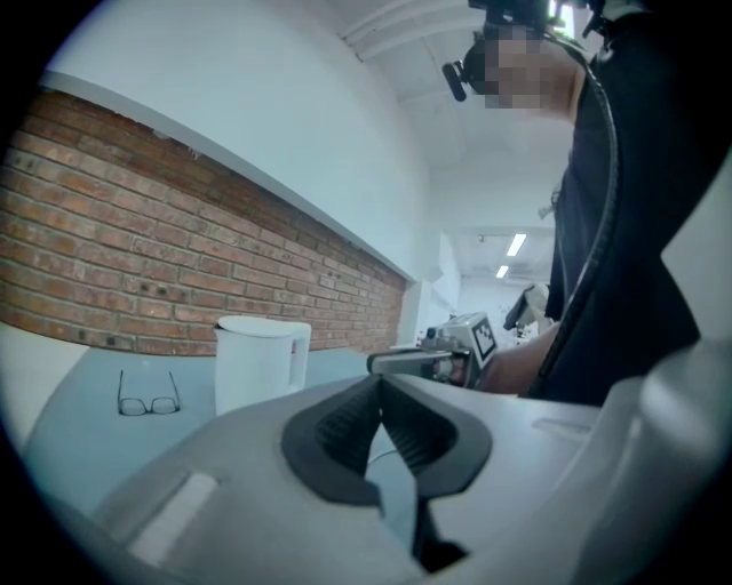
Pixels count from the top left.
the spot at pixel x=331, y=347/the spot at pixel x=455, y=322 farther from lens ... spot at pixel x=331, y=347
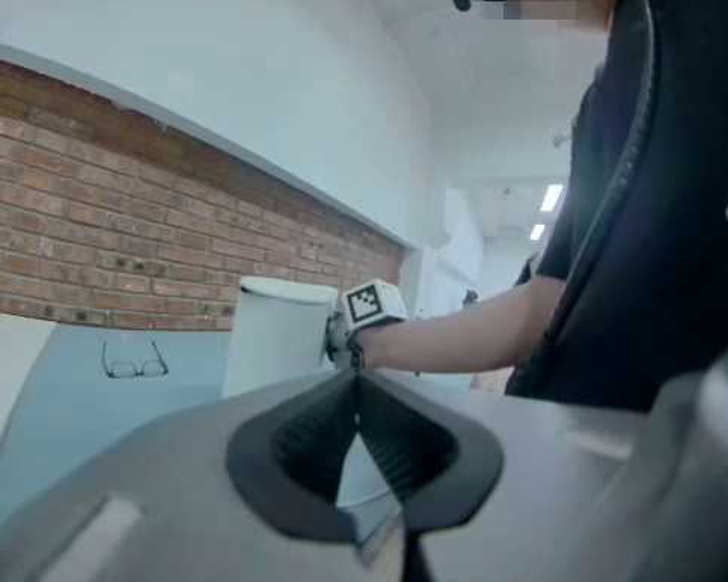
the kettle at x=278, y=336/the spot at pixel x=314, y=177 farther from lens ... spot at pixel x=314, y=177
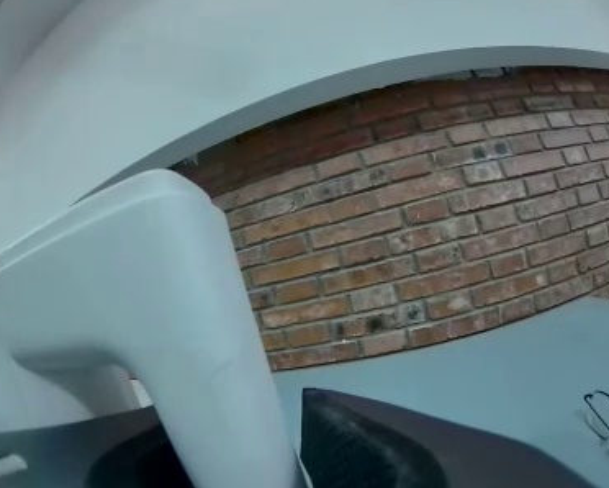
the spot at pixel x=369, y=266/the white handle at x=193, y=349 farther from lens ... spot at pixel x=369, y=266
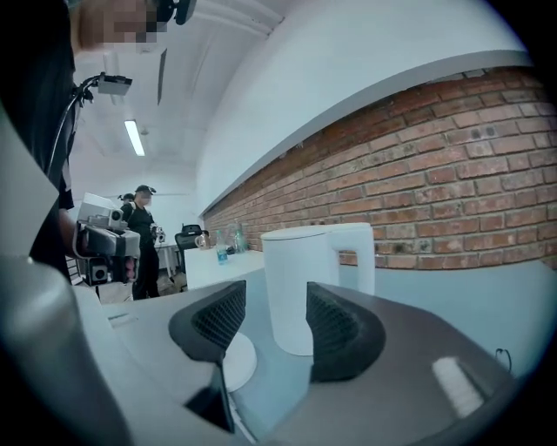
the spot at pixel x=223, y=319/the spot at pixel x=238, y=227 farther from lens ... spot at pixel x=238, y=227
